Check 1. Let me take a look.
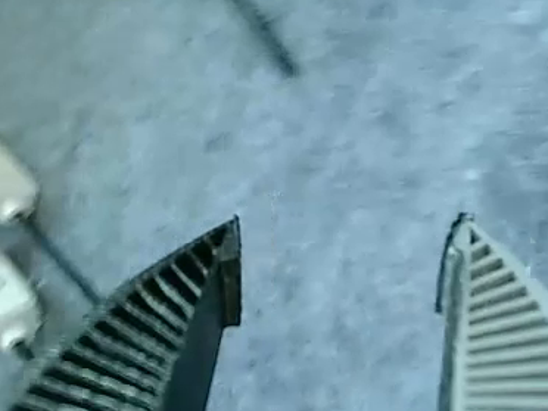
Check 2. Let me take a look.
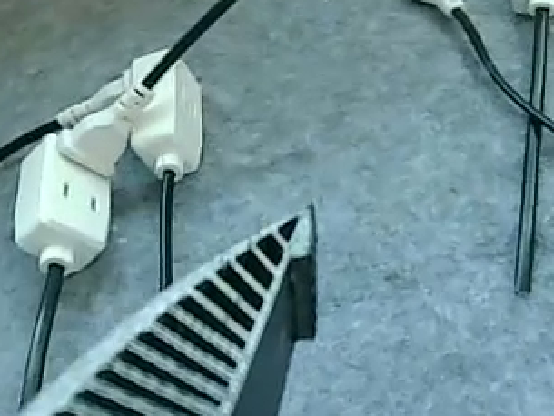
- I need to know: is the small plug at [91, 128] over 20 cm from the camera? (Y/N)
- Y.
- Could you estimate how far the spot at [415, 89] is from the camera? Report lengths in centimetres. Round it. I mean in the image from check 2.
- 33 cm.
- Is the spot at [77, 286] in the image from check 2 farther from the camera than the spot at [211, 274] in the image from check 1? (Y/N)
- Y.
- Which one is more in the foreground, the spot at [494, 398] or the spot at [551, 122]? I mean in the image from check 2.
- The spot at [494, 398].
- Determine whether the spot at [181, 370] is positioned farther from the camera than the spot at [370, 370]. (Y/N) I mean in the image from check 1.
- N.
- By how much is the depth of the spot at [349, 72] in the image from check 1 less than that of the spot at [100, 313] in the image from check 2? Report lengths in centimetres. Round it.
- 9 cm.
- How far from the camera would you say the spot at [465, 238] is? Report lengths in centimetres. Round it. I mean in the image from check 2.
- 28 cm.
